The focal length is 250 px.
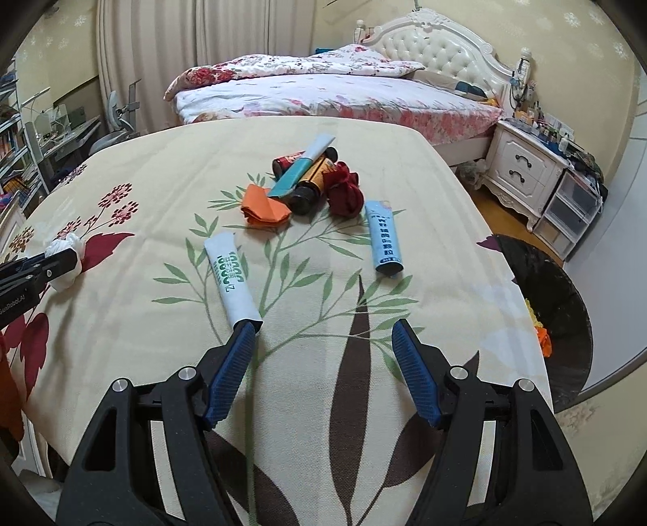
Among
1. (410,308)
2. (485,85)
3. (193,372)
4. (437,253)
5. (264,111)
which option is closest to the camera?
(193,372)

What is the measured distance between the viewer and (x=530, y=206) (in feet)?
3.796

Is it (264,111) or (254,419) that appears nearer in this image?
(254,419)

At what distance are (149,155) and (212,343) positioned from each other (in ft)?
1.181

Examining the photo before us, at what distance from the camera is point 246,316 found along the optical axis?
128mm

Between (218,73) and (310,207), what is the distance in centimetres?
120.8

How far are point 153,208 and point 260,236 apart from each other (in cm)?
13.3

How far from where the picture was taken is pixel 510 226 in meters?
1.231

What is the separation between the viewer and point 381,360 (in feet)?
0.404

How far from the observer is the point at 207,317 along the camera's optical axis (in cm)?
13.5

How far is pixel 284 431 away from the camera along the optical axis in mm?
97

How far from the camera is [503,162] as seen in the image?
1.194 meters

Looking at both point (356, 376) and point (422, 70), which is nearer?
point (356, 376)

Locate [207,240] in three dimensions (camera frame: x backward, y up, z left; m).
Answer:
(-0.173, 0.015, 0.088)

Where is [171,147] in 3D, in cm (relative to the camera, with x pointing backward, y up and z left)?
(-31.5, 18.2, 24.6)

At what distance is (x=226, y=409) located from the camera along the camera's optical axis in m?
0.071

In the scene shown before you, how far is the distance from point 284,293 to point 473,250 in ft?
0.503

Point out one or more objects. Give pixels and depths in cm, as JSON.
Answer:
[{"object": "white tube", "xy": [233, 279], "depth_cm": 14.4}, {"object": "light blue tube", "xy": [383, 239], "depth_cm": 16.7}, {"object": "dark red crumpled wrapper", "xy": [344, 194], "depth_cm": 18.1}, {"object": "orange paper scrap", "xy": [263, 208], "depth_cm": 18.2}, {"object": "white nightstand", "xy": [522, 166], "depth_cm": 109.3}, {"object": "teal tube", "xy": [301, 170], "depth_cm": 20.7}]
